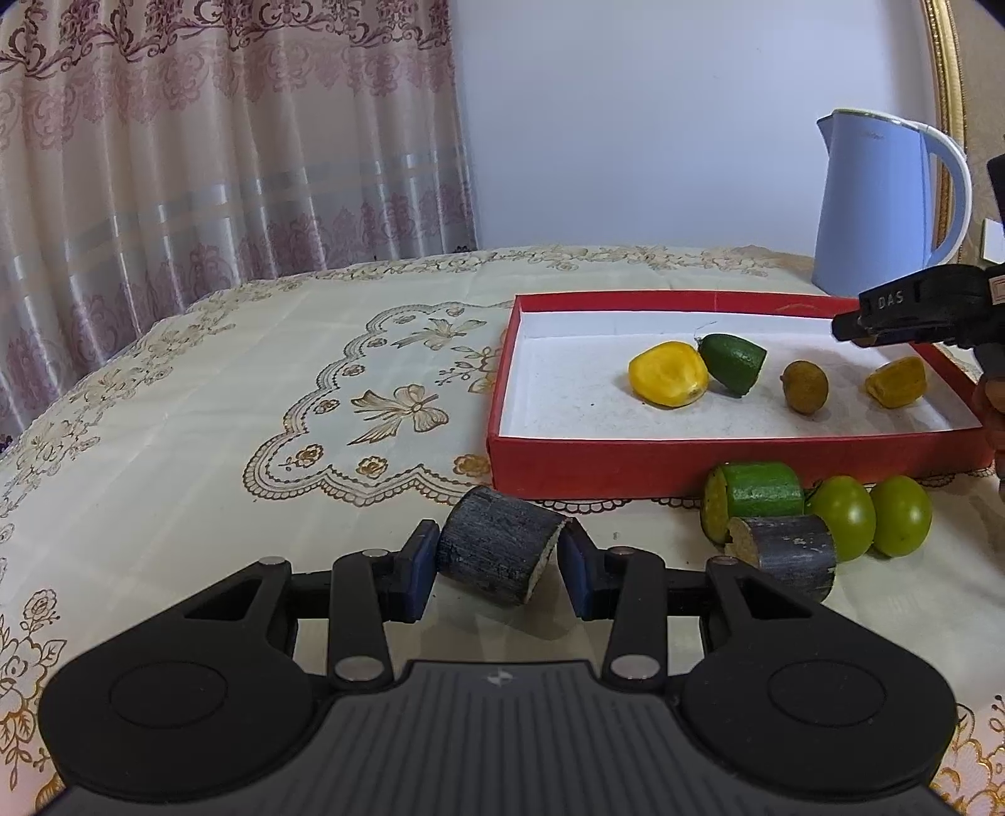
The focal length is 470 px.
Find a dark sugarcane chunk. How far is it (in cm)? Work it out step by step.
Pixel: (497, 542)
Opposite edges: (446, 519), (544, 564)
Size in the image = sqrt((544 - 446)**2 + (564 - 519)**2) = 108 px
Real size ~ 3.3 cm
Distance = focal length * real size / size in the image = 470 * 3.3 / 108 = 14.4 cm
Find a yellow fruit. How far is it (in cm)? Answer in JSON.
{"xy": [668, 375], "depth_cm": 25.0}
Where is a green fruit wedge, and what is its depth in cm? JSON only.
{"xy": [734, 361], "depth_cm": 24.6}
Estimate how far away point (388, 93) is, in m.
0.98
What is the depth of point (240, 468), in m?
0.25
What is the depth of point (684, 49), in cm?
84.4
